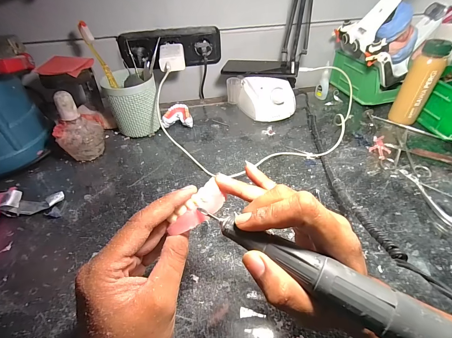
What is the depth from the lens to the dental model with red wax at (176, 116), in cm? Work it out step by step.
Edge pixels: (161, 118), (192, 118)
Actual size across the view: about 6.6 cm
Size in pixels = 192 - 161 = 31 px
Focal length: about 250 px
Distance from the camera = focal length * actual size / size in pixels = 250 * 6.6 / 31 = 53.2 cm
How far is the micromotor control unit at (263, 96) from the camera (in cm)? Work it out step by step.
Edge pixels: (238, 99), (295, 99)
Actual size across the view: about 12.3 cm
Size in pixels = 295 - 238 = 57 px
Distance from the camera = focal length * actual size / size in pixels = 250 * 12.3 / 57 = 53.9 cm
